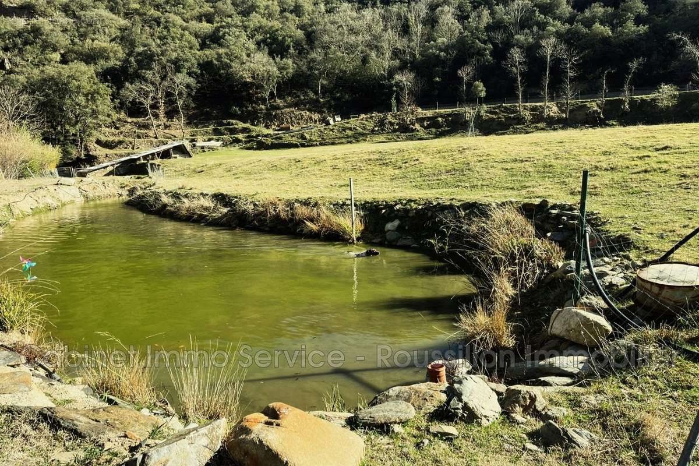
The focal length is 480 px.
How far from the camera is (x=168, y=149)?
53438 mm

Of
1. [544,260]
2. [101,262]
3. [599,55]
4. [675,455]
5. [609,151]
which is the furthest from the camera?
[599,55]

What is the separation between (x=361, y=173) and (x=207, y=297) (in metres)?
15.7

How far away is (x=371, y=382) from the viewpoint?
6.51 meters

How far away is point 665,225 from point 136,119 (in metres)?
75.9

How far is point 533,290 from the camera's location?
907 centimetres

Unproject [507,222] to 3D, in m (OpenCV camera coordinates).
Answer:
(3.88, -0.25, 11.77)

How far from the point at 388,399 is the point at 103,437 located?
2.68m

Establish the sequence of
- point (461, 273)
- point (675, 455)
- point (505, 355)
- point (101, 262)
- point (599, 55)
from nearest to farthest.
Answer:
1. point (675, 455)
2. point (505, 355)
3. point (461, 273)
4. point (101, 262)
5. point (599, 55)

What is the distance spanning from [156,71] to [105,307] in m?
76.2

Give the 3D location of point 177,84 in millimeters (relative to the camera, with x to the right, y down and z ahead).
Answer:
(-25171, -21752, 70188)

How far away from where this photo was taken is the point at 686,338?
5449 mm

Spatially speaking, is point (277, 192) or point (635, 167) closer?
point (635, 167)

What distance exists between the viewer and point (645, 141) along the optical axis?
19812mm

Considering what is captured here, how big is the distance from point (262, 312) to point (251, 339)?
1.45m

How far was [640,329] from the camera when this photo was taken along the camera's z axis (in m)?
5.91

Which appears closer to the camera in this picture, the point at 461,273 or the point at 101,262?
the point at 461,273

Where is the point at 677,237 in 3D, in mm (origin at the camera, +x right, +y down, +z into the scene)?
(6224, 83, 9086)

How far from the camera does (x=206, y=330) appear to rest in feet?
28.4

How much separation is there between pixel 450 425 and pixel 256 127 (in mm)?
68567

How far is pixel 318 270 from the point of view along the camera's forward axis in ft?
42.4

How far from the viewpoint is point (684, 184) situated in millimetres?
13141

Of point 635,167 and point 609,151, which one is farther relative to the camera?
point 609,151
